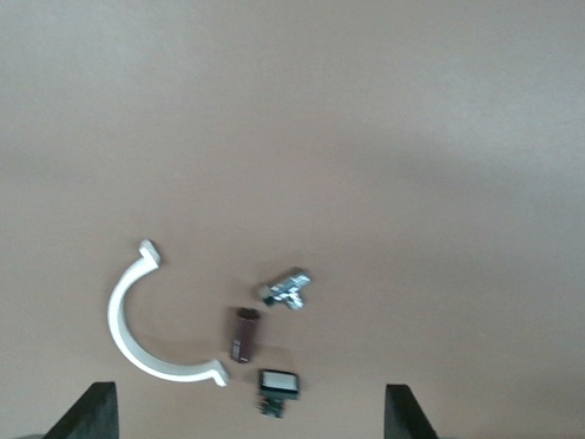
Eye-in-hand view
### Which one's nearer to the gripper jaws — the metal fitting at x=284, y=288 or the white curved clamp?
metal fitting

